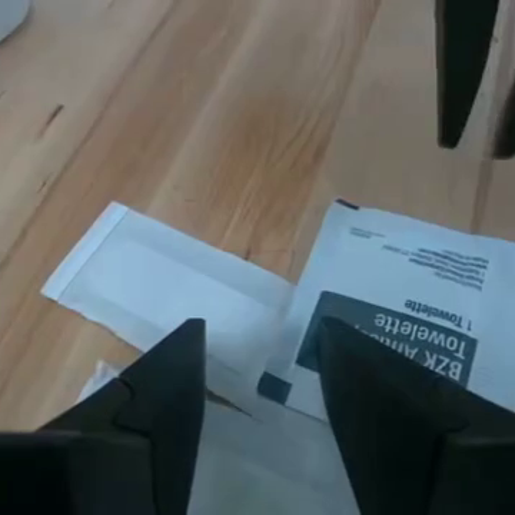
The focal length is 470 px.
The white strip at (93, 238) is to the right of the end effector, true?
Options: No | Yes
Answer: No
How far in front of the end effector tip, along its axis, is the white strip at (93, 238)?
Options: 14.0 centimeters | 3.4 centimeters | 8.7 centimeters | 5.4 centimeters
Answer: 3.4 centimeters
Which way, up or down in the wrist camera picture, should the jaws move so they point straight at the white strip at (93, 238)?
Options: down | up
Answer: up
